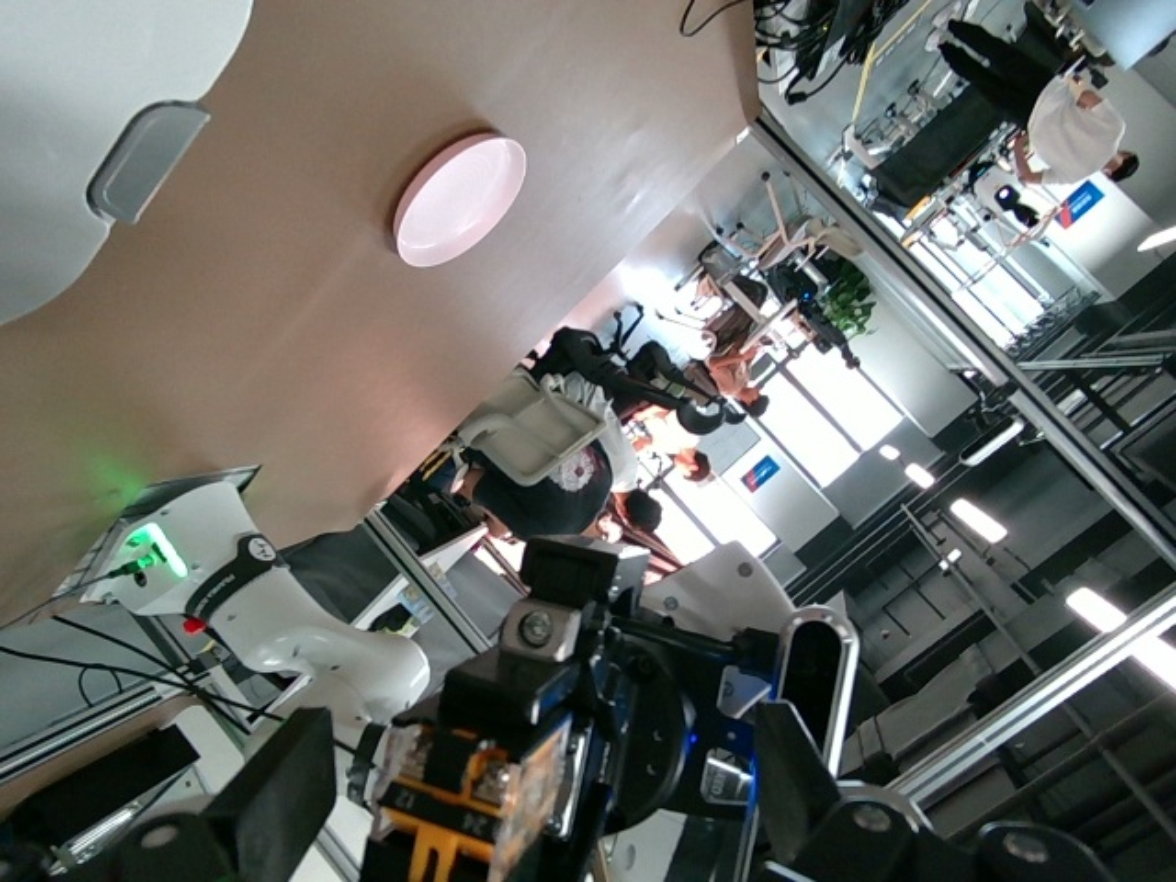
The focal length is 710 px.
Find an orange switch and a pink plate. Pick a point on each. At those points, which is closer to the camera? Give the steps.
Orange switch: at (482, 796), depth ≈ 13.7 cm
Pink plate: at (462, 195), depth ≈ 81.4 cm
Compare the depths: 13.7 < 81.4
Answer: orange switch
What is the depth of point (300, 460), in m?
1.10
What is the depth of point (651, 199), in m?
1.31
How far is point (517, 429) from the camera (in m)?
2.53
